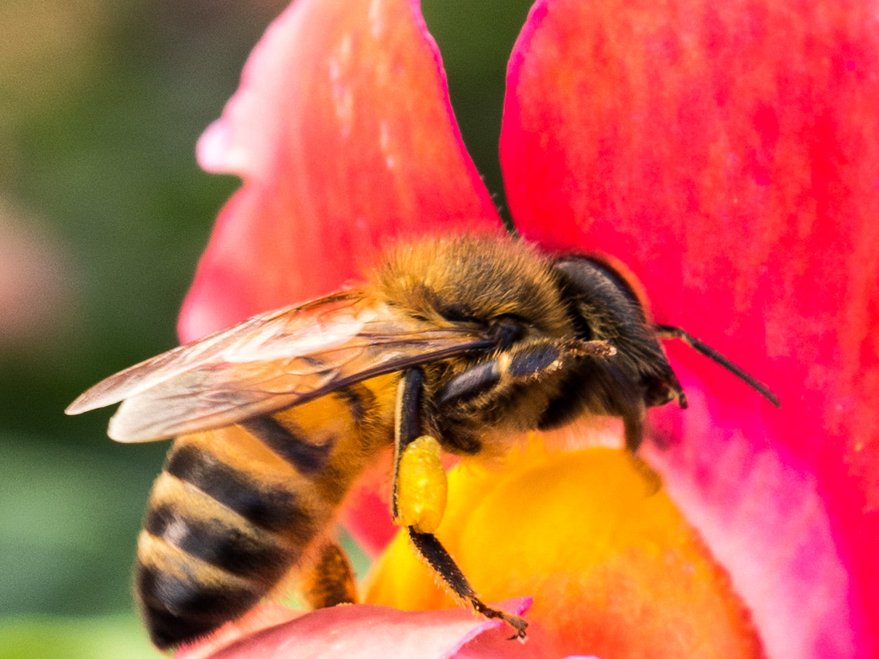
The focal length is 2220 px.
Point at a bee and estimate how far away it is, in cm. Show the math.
Position in the image: (365, 401)
Endpoints: (144, 521), (634, 296)
Apparent span = sqrt((634 - 144)**2 + (521 - 296)**2) = 539 px
True span ~ 1.2 cm
Distance = focal length * true span / apparent span = 2220 * 1.2 / 539 = 4.9 cm
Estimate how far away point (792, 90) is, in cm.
4.3
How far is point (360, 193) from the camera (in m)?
0.051
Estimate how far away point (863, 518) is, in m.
0.045
